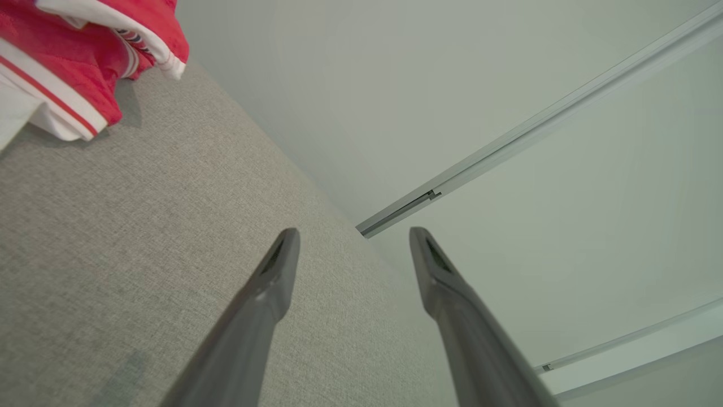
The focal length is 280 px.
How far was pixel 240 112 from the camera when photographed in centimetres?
35.0

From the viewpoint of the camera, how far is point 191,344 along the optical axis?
0.16 metres

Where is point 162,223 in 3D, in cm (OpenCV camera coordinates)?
(-13.1, 1.7, 18.5)

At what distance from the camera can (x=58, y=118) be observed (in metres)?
0.15

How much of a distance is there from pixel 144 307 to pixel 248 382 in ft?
0.44

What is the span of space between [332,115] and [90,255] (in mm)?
548

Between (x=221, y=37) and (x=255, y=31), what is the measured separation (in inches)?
2.88

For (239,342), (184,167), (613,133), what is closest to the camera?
(239,342)

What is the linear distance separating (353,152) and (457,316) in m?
0.63

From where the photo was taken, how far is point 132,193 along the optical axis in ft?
0.59

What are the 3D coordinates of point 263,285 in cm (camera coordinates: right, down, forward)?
(-2.6, 2.4, 7.7)

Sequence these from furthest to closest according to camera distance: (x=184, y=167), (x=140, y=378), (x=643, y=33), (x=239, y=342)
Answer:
(x=643, y=33), (x=184, y=167), (x=140, y=378), (x=239, y=342)

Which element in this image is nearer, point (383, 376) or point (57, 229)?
point (57, 229)

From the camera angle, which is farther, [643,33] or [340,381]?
[643,33]

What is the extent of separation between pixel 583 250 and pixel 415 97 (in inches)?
26.94

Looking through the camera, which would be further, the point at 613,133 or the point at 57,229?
the point at 613,133

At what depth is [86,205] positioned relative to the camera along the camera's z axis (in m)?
0.15

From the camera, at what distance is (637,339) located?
94.9 centimetres

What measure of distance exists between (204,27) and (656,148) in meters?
1.05

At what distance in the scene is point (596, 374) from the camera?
101.8 centimetres

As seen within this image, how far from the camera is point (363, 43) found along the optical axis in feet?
1.85

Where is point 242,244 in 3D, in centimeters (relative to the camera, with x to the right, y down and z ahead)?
(-9.7, 3.9, 23.2)

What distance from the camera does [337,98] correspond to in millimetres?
620
